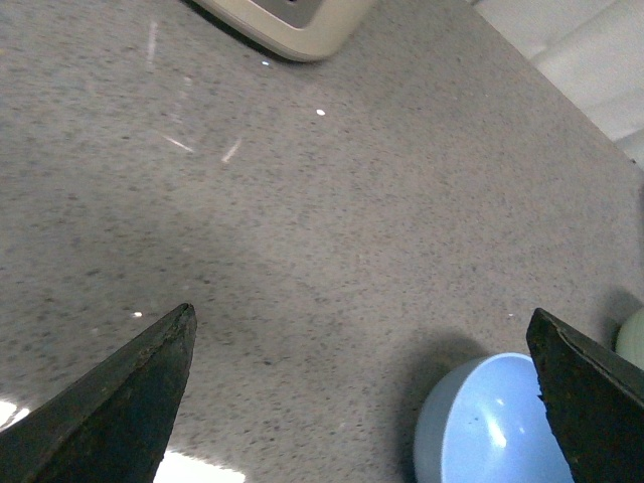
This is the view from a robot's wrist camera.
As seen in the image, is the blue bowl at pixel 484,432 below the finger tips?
Yes

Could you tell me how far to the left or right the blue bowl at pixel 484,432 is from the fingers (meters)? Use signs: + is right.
+0.12

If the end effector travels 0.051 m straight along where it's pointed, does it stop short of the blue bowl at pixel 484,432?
Yes

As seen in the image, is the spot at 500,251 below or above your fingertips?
Above

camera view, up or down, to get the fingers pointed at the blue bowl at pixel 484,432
down

